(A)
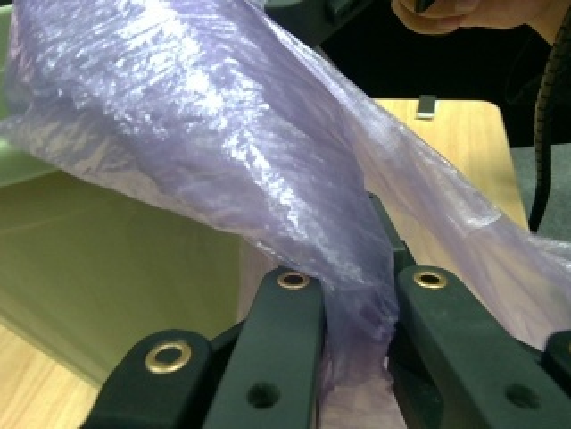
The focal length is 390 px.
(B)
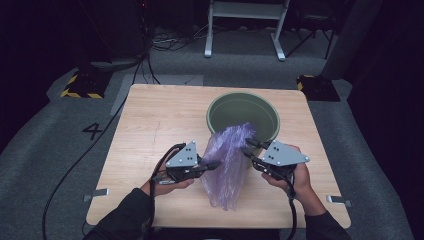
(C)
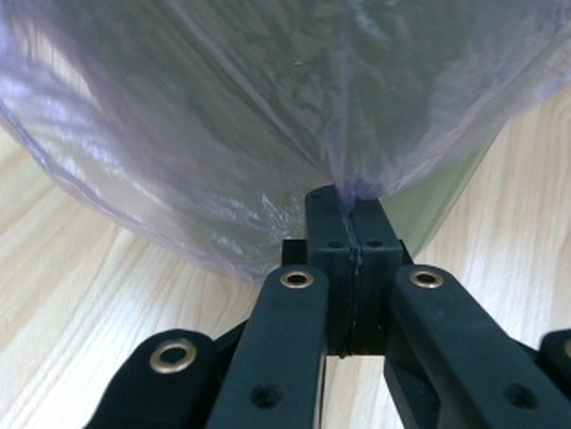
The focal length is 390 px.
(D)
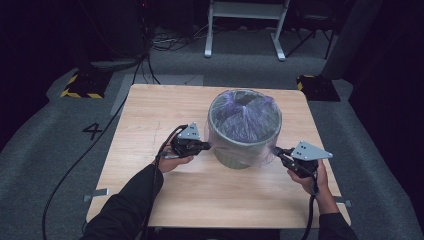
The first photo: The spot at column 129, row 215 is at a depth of 14.9 cm.
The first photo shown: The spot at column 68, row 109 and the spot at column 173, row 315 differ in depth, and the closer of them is the spot at column 68, row 109.
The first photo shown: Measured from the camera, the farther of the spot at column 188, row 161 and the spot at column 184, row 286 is the spot at column 184, row 286.
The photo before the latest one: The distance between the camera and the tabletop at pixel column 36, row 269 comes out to 20.5 cm.
